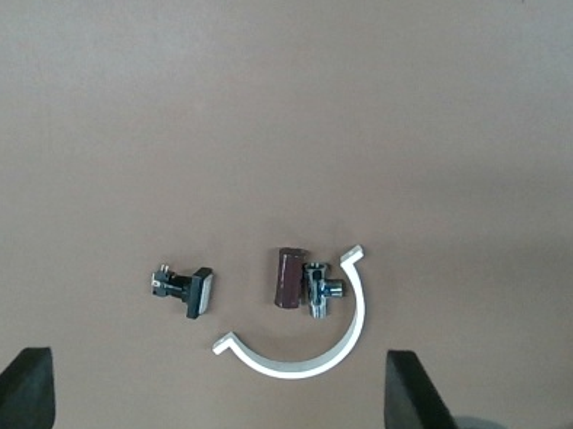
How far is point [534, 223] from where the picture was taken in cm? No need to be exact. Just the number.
62
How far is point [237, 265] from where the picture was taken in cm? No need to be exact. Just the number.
64
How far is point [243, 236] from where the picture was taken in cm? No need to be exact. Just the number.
63
